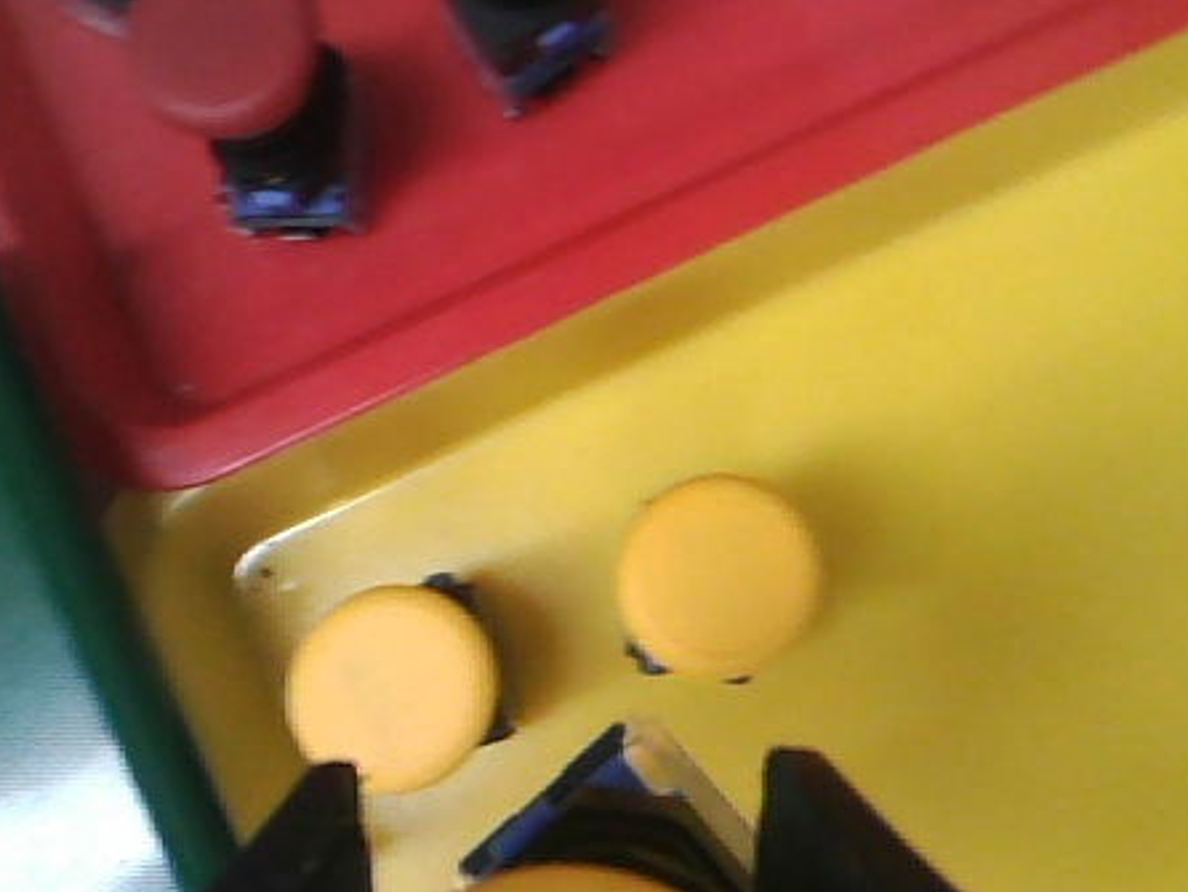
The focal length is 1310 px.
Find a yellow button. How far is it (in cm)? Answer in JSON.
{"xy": [717, 579], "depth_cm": 24.0}
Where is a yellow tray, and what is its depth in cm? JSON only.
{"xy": [1074, 374], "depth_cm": 31.6}
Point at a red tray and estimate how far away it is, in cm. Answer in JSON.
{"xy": [813, 38], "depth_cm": 32.6}
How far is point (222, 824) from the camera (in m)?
0.256
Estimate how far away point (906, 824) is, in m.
0.307
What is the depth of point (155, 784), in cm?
25.0
